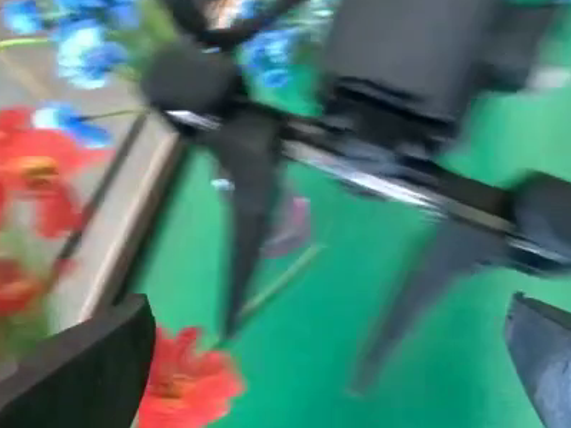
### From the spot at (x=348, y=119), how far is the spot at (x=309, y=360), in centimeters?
Straight line: 23.8 centimeters.

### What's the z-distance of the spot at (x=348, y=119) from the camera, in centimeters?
The depth is 17.0 centimeters.

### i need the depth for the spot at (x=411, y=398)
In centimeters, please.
About 31.7 centimeters from the camera.

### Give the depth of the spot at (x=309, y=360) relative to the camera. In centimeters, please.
Roughly 35.7 centimeters from the viewpoint.

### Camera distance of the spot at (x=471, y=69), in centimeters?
Depth: 12.4 centimeters.

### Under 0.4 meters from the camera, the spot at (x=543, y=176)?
Yes.

